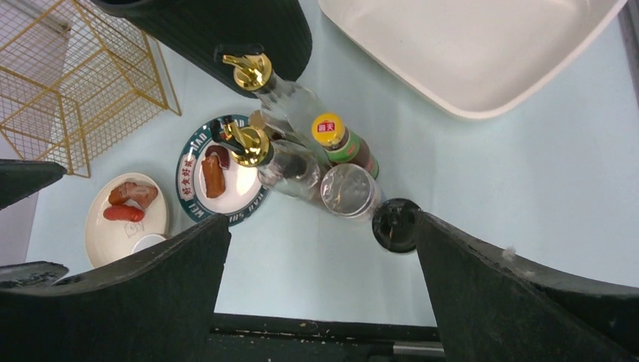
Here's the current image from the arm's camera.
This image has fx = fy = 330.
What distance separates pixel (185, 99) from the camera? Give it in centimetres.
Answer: 65 cm
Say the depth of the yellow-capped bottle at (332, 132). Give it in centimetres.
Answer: 32 cm
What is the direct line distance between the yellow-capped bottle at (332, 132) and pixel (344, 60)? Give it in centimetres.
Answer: 28 cm
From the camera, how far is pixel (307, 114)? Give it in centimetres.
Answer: 35 cm
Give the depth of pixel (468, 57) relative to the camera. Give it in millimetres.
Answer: 485 mm
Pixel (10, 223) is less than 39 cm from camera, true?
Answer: No
